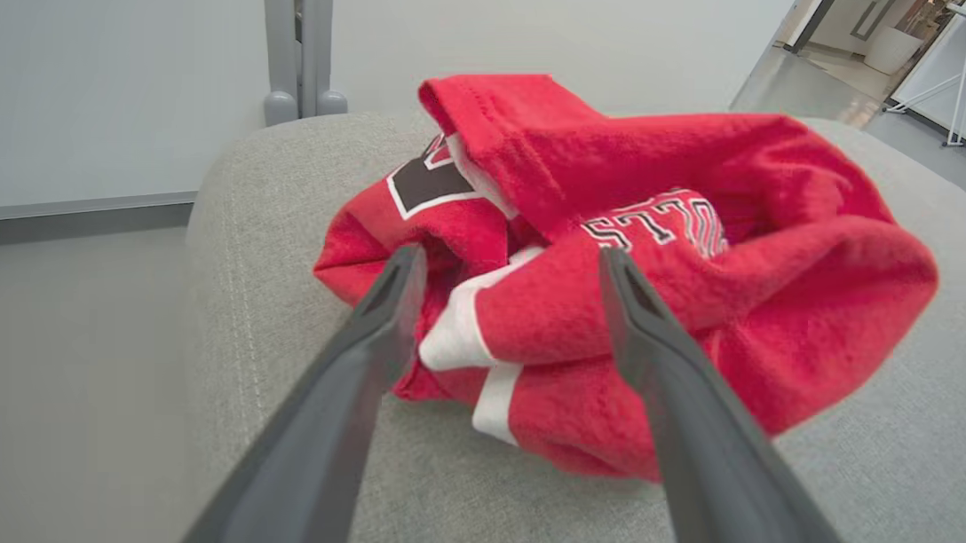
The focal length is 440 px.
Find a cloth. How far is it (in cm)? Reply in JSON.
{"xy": [741, 278], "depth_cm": 12.3}
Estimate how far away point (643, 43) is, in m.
0.816
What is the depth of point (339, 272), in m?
0.184
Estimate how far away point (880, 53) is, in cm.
374.0
